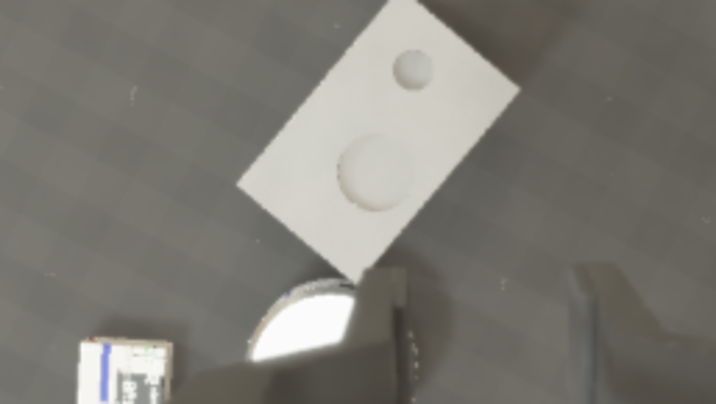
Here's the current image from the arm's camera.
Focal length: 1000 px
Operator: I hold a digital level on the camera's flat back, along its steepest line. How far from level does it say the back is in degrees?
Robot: 4
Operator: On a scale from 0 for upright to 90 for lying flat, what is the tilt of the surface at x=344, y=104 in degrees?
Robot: 90
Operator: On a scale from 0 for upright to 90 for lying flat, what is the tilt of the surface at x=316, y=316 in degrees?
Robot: 90
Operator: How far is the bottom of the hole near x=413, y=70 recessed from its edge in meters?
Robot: 0.006
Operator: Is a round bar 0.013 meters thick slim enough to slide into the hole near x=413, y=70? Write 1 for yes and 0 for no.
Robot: 1
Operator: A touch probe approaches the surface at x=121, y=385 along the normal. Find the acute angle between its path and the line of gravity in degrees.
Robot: 0
